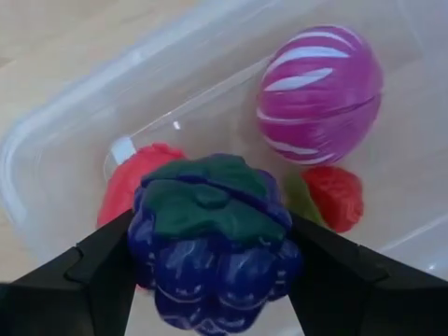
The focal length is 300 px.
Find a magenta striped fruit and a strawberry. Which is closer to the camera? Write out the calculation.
Magenta striped fruit: at (319, 82), depth ~ 10.8 cm
Strawberry: at (335, 197), depth ~ 12.9 cm
Depths: 10.8 < 12.9
Answer: magenta striped fruit
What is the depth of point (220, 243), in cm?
7.3
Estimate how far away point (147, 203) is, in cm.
8.2
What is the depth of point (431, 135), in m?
0.15
